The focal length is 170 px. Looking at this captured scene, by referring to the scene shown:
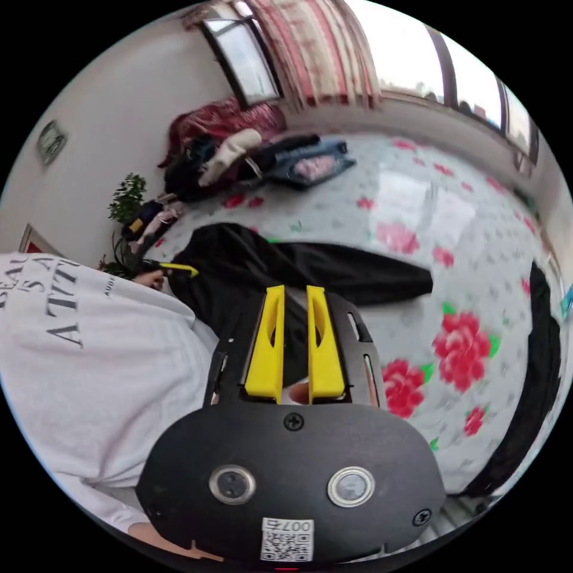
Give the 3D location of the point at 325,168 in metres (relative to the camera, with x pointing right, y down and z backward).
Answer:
(0.169, -0.522, -0.586)

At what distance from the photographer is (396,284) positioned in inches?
13.59

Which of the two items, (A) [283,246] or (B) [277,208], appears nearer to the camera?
(A) [283,246]

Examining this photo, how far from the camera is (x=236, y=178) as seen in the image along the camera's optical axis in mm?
730

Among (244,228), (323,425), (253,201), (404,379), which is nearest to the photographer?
(323,425)

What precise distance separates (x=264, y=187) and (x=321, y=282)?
661 mm

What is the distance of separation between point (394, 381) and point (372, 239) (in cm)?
40.0

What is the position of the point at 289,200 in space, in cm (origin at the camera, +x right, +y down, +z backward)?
(1.8, -38.9, -65.8)

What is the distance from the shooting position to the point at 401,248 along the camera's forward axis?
1.394 feet

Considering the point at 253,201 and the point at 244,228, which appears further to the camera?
the point at 253,201

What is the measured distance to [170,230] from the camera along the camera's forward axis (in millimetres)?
891

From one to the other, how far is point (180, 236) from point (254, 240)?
568 millimetres

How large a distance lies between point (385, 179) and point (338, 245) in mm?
522

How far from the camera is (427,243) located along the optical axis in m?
0.41

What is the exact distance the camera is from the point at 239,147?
26.19 inches

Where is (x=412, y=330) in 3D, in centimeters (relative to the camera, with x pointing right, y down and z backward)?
(29.8, 9.0, -32.4)

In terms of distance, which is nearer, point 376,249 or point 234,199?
point 376,249

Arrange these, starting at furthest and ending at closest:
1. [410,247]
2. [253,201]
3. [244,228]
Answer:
[253,201] → [244,228] → [410,247]

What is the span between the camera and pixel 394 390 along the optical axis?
0.28 metres

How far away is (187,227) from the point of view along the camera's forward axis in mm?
821

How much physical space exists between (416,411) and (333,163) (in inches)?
35.99

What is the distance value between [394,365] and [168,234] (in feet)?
4.06

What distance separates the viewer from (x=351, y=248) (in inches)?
16.92
